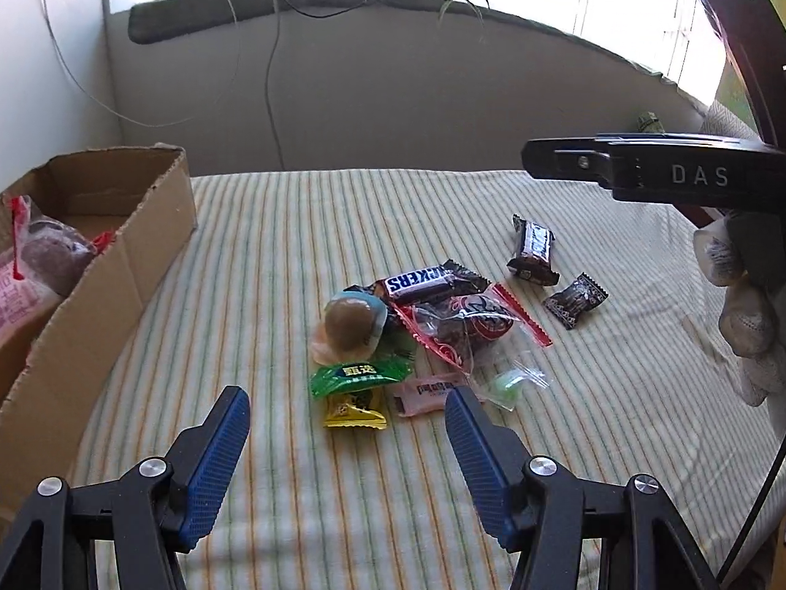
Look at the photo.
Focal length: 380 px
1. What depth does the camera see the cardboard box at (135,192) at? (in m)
Estimated at 0.265 meters.
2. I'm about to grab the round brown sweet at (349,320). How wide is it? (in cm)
It measures about 2.6 centimeters.
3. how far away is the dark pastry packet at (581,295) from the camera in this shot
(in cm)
The camera is 23.2 centimeters from the dark pastry packet at (581,295).
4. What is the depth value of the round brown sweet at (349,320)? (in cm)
The camera is 19.3 centimeters from the round brown sweet at (349,320).
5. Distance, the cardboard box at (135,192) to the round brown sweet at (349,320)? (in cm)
I'd say 21.1 centimeters.
